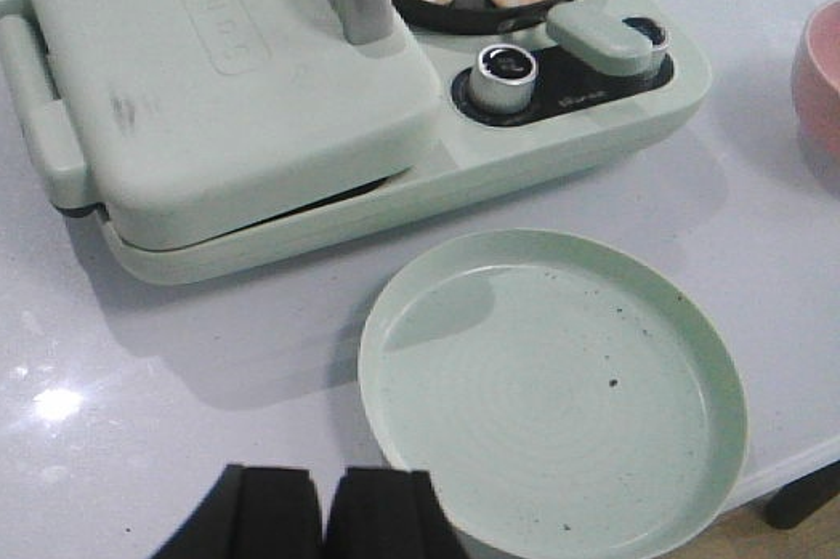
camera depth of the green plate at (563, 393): 39.3 cm.
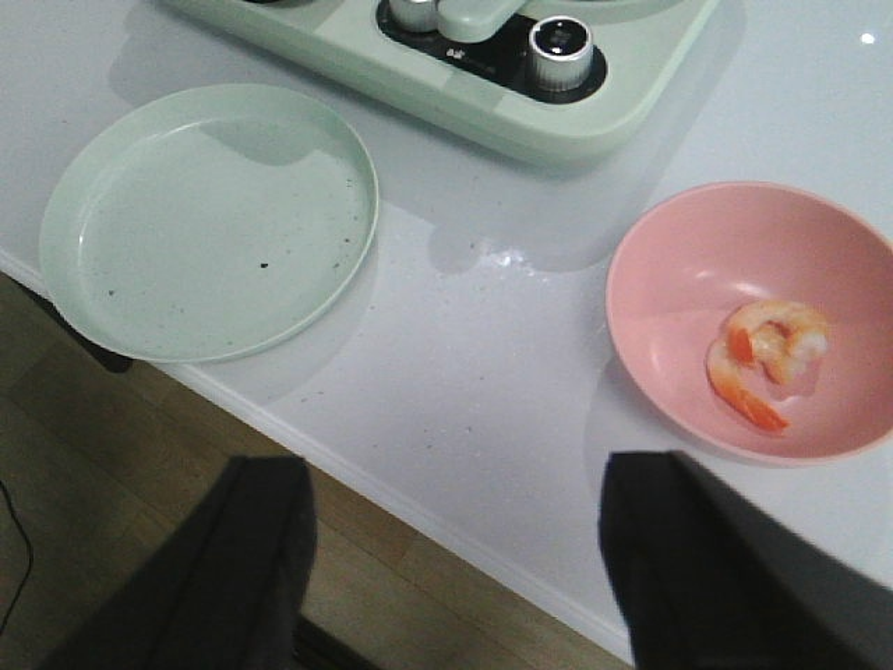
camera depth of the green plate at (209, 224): 39.6 cm.
